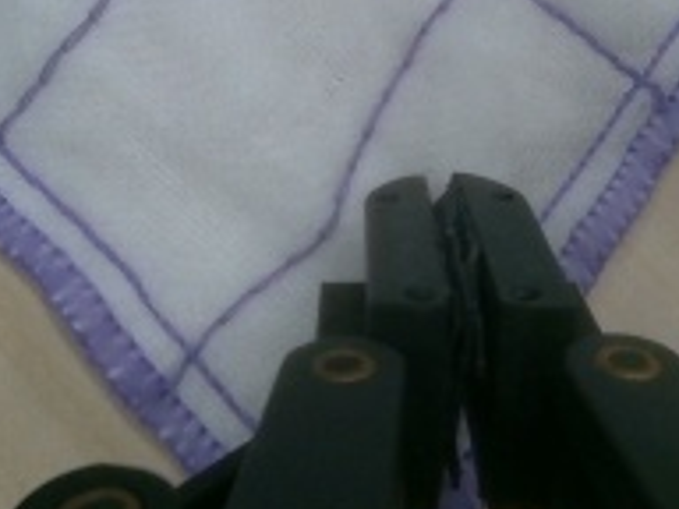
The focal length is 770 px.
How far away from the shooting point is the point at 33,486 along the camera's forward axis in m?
0.11

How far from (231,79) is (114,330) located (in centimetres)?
4.3

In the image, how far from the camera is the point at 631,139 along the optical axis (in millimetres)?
121

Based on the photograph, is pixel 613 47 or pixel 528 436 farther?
pixel 613 47

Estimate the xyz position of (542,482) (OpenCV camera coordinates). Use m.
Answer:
(0.020, 0.022, 0.077)

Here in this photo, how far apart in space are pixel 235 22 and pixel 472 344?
0.07 metres

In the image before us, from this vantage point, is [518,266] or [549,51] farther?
[549,51]

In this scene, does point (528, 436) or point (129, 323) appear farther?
point (129, 323)

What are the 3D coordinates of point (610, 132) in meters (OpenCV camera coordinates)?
(0.044, -0.020, 0.121)

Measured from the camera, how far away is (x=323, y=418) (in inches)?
2.50

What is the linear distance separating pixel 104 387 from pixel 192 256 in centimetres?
2.3

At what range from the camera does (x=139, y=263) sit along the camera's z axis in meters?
0.12

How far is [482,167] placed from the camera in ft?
0.40

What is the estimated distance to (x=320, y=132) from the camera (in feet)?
0.40

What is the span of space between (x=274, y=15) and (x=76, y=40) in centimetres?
3.3

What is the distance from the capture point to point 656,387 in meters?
0.07

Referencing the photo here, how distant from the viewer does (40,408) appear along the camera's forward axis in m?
0.12

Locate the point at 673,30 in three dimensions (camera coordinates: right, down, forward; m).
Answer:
(0.056, -0.038, 0.124)

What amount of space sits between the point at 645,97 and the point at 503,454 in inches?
2.85

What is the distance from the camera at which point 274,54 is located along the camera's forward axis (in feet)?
0.41

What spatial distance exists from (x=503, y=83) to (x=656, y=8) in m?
0.03
